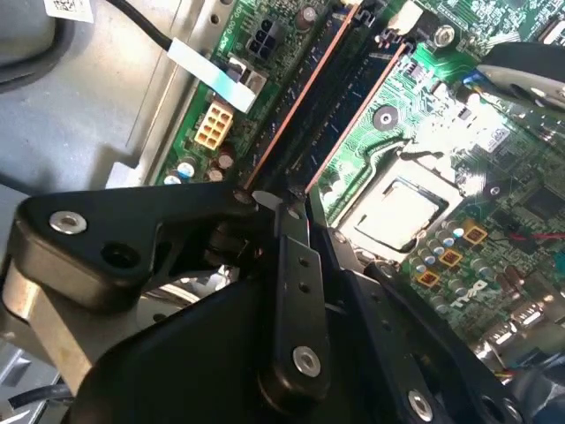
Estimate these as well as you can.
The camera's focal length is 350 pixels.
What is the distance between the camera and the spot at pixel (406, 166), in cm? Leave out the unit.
17.0
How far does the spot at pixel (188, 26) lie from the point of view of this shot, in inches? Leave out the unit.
6.0
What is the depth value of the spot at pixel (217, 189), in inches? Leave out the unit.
4.3
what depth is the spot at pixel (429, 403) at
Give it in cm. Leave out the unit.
6.5
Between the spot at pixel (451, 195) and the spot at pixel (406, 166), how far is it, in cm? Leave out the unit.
3.1
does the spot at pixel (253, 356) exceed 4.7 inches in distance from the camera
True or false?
false
